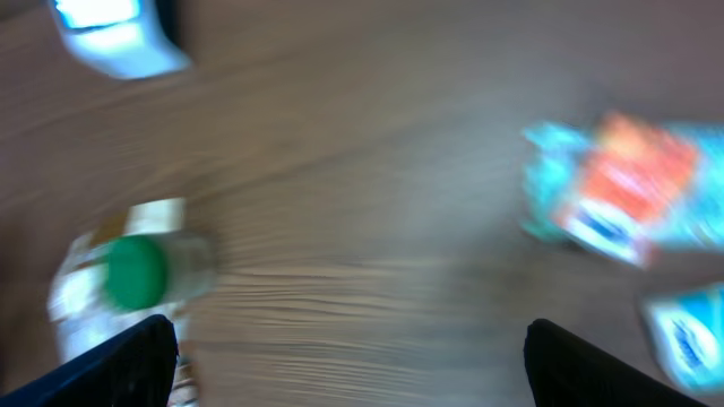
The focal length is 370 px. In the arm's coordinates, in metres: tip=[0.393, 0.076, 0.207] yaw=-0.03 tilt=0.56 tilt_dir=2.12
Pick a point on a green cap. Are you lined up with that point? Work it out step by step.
Green cap: at (137, 280)
Spot straight below the gripper: (446, 253)
Error right in the image ~ -0.240 m
Error up in the image ~ -0.024 m
Image right, in the arm's axes = (cos(yaw), sin(yaw)) = (cos(-0.03), sin(-0.03)) = (1.000, -0.030)
Image up, in the arm's axes = (-sin(yaw), cos(yaw)) = (0.030, 1.000)
Move = error right * image right + error up * image up = -0.240 * (1.000, -0.030) + (-0.024) * (0.030, 1.000) = (-0.241, -0.017) m
New position = tip + move = (0.393, 0.076) + (-0.241, -0.017) = (0.152, 0.059) m
Distance to move = sqrt((-0.241)**2 + (-0.017)**2) = 0.242 m
Lined up (within 0.02 m)? 0.242 >= 0.02, so no
